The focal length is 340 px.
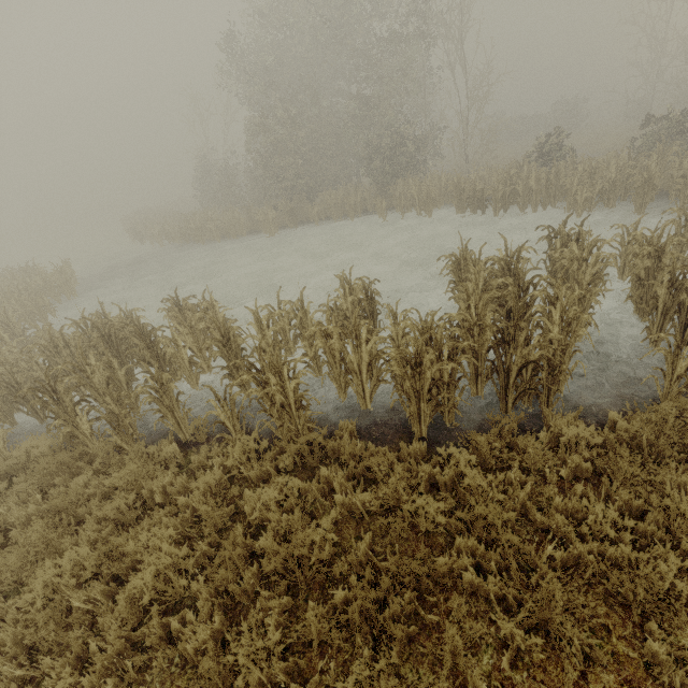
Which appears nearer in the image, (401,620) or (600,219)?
(401,620)

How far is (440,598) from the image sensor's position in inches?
143

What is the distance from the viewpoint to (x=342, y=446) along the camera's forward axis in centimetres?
540

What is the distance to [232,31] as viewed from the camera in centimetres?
2052

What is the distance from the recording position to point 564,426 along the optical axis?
4.78m

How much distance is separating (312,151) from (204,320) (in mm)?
20231

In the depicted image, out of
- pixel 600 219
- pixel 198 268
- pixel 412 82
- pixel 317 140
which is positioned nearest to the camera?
pixel 600 219

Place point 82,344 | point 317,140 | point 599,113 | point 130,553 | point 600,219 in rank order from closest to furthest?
point 130,553 < point 82,344 < point 600,219 < point 317,140 < point 599,113

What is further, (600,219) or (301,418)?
(600,219)

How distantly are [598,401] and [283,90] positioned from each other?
28484 millimetres

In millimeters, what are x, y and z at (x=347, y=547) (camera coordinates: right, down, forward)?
(47, 2531, 4273)

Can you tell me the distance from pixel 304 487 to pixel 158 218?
31.8 metres

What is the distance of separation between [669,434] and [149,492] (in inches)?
288

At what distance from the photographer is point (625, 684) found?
288 cm

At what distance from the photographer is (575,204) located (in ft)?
47.0

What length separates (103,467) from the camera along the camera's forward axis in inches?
245

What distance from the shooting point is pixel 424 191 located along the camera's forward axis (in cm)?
1747

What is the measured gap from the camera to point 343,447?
17.7 feet

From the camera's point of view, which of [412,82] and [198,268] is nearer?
[198,268]

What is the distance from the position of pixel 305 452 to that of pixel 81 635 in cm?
327

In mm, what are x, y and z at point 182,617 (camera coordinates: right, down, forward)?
(-1818, 3074, 3865)

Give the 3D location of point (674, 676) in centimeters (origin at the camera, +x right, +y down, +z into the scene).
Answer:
(267, 268, 277)
